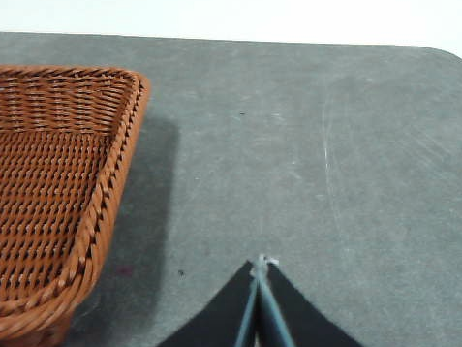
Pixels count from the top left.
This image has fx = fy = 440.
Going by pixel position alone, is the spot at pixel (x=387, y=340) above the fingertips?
No
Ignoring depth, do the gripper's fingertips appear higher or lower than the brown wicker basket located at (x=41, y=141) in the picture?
Lower
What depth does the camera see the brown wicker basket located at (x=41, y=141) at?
39.3 cm
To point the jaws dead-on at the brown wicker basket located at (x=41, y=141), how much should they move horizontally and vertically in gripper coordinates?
Left by 19.8 cm, down by 3.2 cm
